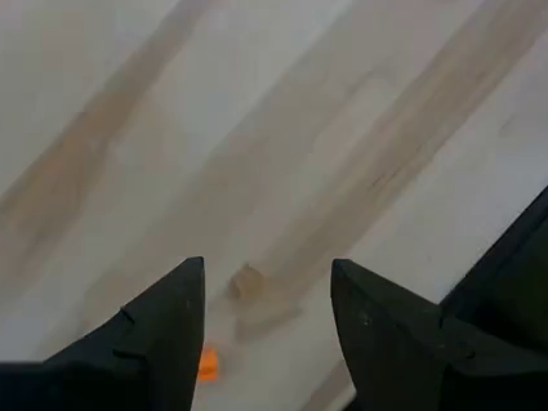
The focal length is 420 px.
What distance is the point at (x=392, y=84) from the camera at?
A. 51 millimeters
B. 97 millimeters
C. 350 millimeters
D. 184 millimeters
D
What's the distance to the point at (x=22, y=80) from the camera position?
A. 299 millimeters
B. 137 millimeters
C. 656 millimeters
B
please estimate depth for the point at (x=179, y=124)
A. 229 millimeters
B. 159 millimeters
B
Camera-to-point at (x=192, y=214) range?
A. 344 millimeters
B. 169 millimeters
B
